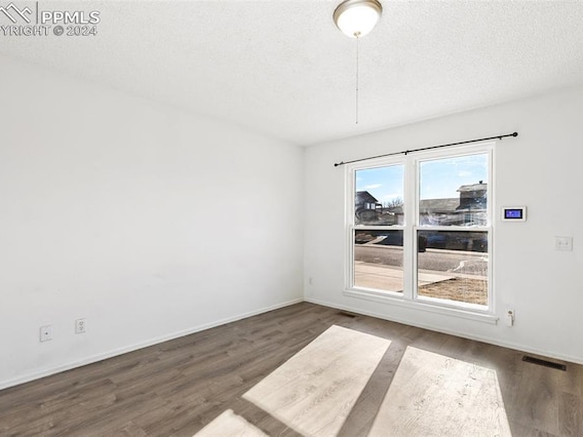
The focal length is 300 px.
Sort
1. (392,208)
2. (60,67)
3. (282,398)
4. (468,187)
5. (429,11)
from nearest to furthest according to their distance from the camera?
(429,11) < (282,398) < (60,67) < (468,187) < (392,208)

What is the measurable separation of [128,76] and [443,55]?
9.22 ft

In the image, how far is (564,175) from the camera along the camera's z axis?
116 inches

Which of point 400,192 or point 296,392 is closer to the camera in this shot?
point 296,392

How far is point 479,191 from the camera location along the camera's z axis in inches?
141

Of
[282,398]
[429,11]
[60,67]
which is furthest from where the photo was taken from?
[60,67]

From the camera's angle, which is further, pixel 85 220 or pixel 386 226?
pixel 386 226

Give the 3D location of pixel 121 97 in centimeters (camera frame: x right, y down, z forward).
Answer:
(-176, -125, 320)

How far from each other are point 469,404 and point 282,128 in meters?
3.72

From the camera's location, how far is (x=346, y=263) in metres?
4.76

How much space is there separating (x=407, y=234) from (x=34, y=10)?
4218mm

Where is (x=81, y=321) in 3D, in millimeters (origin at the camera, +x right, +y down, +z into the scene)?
(-1975, 973, 2916)

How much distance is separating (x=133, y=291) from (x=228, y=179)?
1807mm

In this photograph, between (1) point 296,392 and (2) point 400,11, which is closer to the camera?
(2) point 400,11

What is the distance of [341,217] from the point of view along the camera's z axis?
4843 mm

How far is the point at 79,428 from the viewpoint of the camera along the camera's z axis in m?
2.04

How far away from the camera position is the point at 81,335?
2.92 meters

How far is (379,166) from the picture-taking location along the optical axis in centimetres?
448

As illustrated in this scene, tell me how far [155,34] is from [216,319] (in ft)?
10.5

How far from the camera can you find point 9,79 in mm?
2572

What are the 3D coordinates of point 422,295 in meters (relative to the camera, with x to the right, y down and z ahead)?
(1.75, 1.03, 4.00)

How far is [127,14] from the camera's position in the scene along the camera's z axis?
2057mm

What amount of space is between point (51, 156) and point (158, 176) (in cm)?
96
